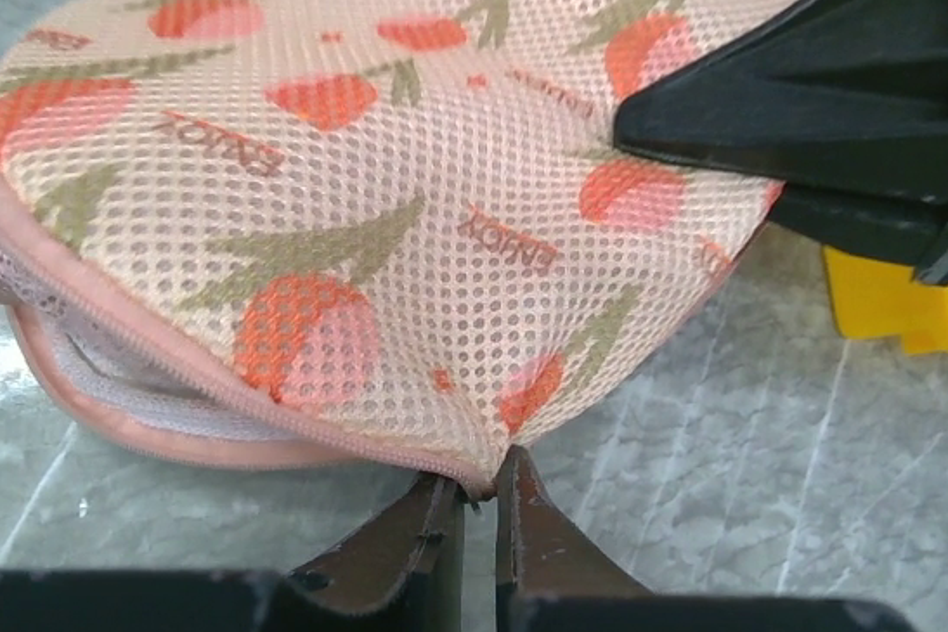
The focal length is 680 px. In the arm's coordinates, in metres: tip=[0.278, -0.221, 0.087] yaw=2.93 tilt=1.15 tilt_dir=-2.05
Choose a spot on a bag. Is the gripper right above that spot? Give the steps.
Bag: pixel (311, 210)
Spot straight below the gripper: (375, 473)
Offset right in the picture ~ -0.046 m
Offset up in the picture ~ 0.040 m
Picture right, in the arm's axes = (cos(yaw), sin(yaw)) = (cos(2.93), sin(2.93)) = (-0.978, 0.210)
Picture up, in the arm's axes = (-sin(yaw), cos(yaw)) = (-0.210, -0.978)
Move = offset right * picture right + offset up * picture up = -0.046 * (-0.978, 0.210) + 0.040 * (-0.210, -0.978) = (0.037, -0.049) m
Goal = tip + move = (0.278, -0.221) + (0.037, -0.049) = (0.315, -0.270) m
Length of the move = sqrt(0.037**2 + (-0.049)**2) = 0.061 m
Lined up (within 0.02 m)? 0.061 >= 0.02, so no
